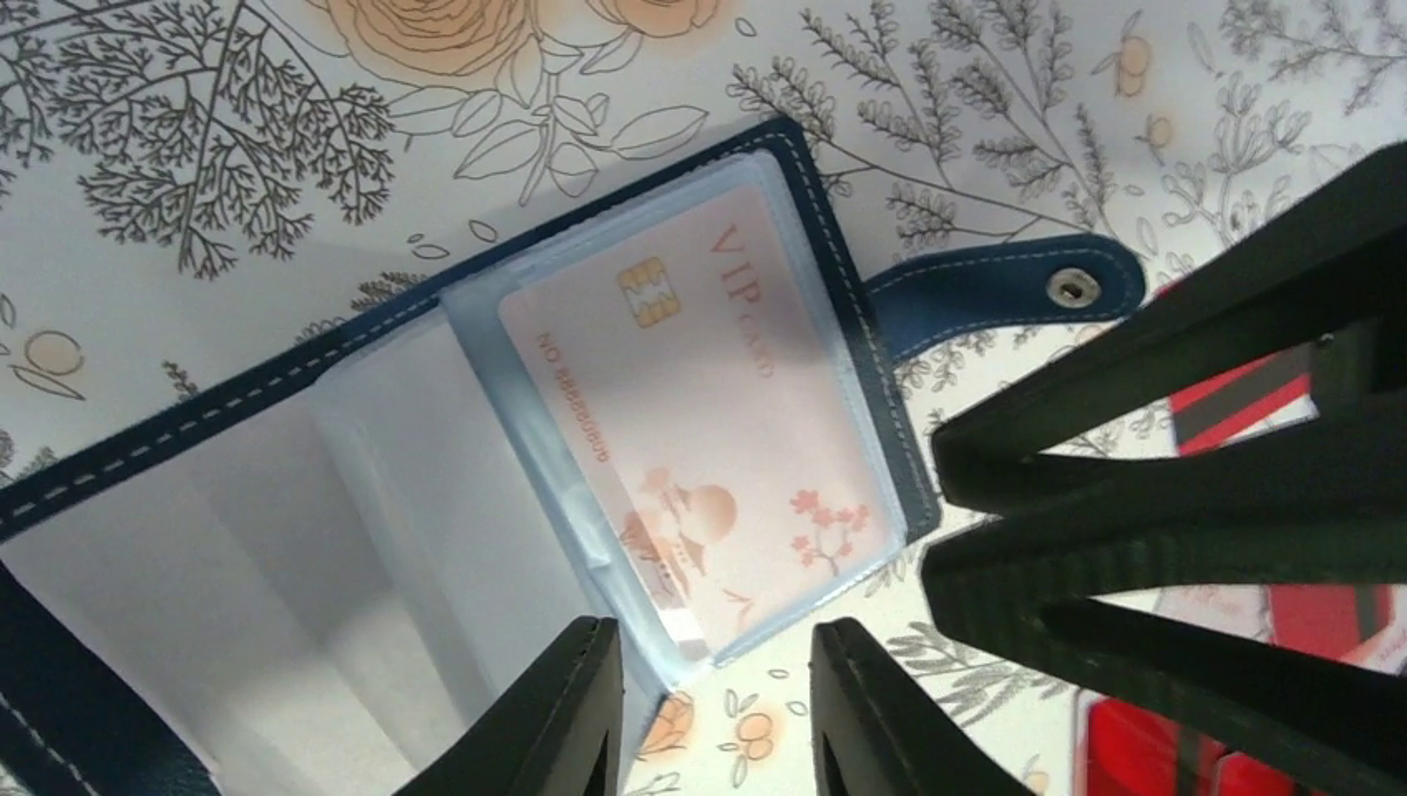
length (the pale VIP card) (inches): 3.4
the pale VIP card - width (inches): 2.3
